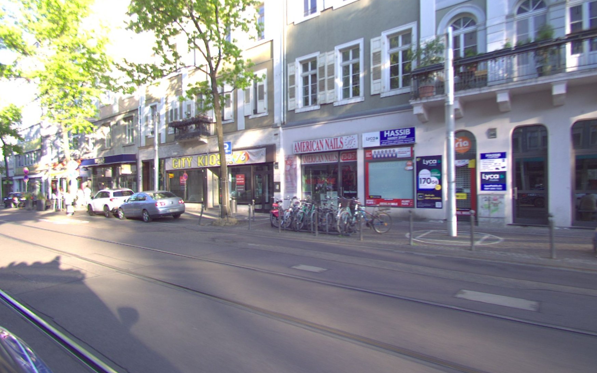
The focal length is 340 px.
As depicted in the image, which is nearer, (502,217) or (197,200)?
(502,217)

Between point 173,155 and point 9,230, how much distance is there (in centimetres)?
1093

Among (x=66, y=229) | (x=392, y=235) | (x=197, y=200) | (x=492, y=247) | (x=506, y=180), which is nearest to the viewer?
(x=492, y=247)

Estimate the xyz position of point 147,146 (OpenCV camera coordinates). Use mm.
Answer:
(-11650, -3006, 26136)

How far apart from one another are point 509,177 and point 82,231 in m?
15.4

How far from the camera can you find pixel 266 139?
1807cm

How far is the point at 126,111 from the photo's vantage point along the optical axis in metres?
27.9

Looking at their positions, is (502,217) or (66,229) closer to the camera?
(502,217)

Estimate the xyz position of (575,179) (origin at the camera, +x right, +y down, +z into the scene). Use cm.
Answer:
(866, -21, 1071)

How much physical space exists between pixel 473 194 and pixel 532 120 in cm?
296

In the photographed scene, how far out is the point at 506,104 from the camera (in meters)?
11.1

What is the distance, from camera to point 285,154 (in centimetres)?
1756

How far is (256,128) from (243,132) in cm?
106

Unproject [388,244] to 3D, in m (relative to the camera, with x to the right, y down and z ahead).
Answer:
(2.45, 1.53, 9.33)

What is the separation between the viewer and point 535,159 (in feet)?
37.4

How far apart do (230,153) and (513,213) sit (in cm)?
1148

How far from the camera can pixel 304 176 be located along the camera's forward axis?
17628mm

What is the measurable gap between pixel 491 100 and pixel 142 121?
2396 cm

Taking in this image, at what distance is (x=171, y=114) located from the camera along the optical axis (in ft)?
79.4

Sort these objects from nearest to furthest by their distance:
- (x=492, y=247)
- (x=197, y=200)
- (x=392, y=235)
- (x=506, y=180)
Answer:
(x=492, y=247) → (x=392, y=235) → (x=506, y=180) → (x=197, y=200)

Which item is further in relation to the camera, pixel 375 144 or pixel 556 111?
pixel 375 144

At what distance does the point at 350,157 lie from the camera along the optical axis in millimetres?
15582

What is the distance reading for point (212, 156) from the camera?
67.8ft
